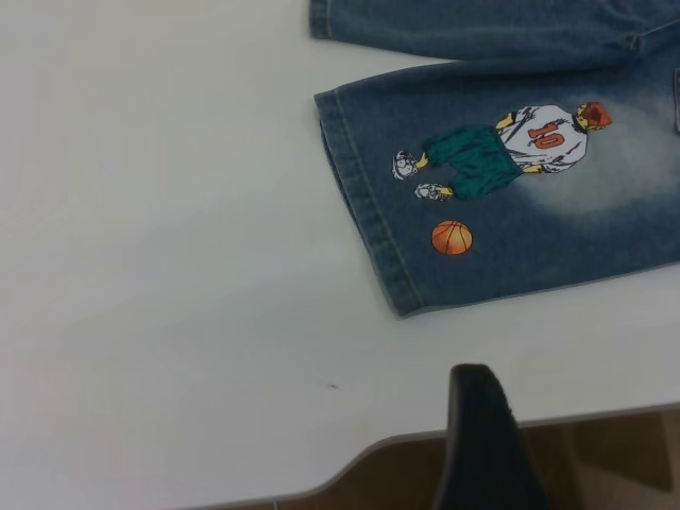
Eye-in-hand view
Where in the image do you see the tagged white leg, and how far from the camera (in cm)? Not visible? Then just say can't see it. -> can't see it
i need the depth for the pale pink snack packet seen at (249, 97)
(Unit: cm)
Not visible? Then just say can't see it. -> can't see it
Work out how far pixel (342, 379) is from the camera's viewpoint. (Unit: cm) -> 33.6 cm.
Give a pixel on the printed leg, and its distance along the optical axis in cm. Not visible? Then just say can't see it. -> (435, 192), 37.5 cm
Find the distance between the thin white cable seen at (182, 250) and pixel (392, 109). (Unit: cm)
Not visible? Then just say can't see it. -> can't see it
